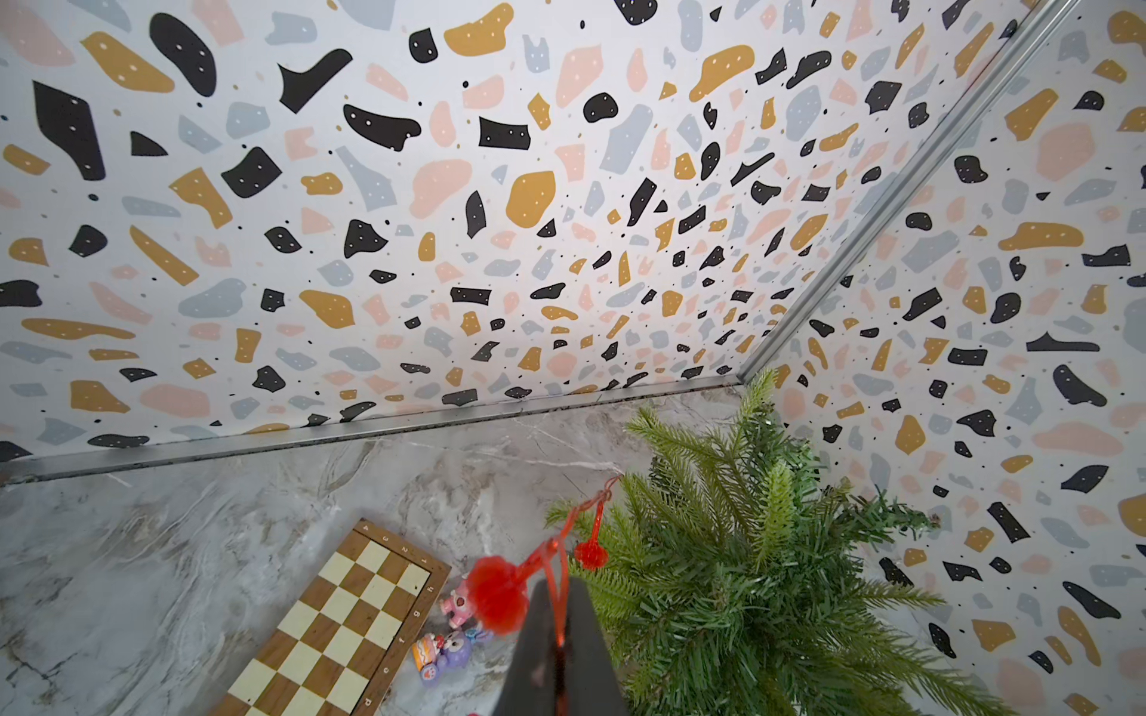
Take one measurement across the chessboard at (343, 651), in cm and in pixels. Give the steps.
Actual size ≈ 12.1 cm
Opposite edges: (289, 610), (389, 686)
Size in the image = sqrt((389 - 289)^2 + (686 - 610)^2) = 126 px
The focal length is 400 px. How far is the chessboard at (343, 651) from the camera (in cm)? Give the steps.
Depth = focal length * actual size / size in the image = 400 * 12.1 / 126 = 38.4 cm
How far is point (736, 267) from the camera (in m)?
0.669
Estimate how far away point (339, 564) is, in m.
0.432
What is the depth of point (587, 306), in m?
0.613
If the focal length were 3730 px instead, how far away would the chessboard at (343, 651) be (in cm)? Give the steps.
Depth = focal length * actual size / size in the image = 3730 * 12.1 / 126 = 358.2 cm
